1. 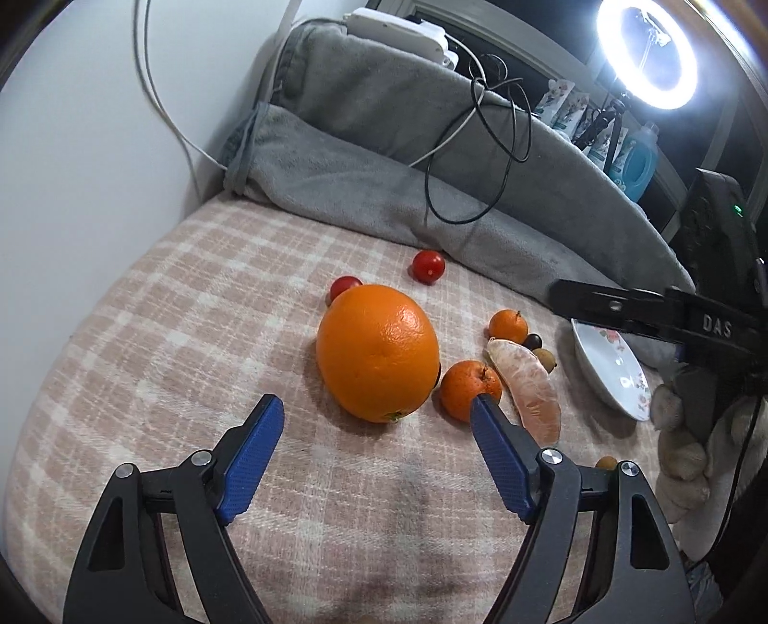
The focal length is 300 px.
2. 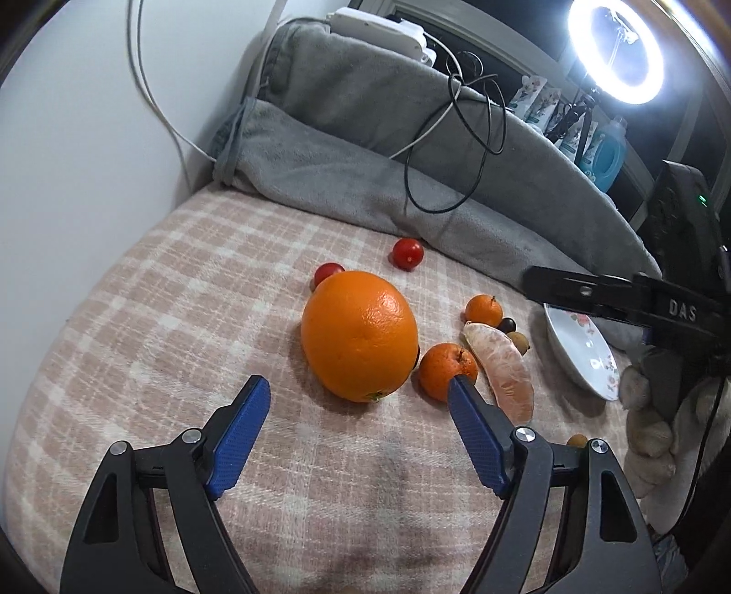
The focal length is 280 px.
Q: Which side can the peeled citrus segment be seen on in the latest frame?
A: right
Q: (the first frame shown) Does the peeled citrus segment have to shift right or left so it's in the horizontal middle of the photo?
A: left
